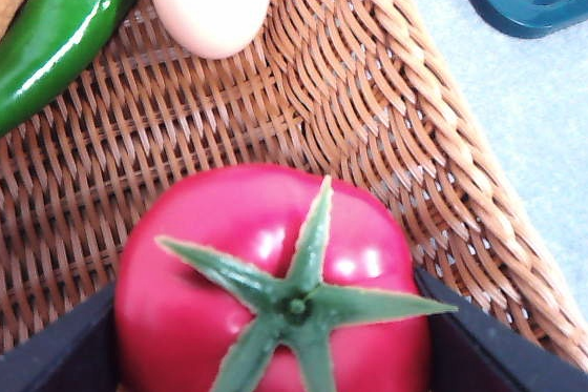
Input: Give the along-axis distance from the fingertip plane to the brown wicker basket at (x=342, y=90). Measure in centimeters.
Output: Roughly 6.1 centimeters.
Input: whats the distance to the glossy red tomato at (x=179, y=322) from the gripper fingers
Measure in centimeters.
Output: Distance is 3.9 centimeters.
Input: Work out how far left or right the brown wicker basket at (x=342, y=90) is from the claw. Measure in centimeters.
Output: It comes to 2.3 centimeters right.
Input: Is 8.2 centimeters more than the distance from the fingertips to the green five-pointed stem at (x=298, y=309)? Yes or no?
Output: Yes.
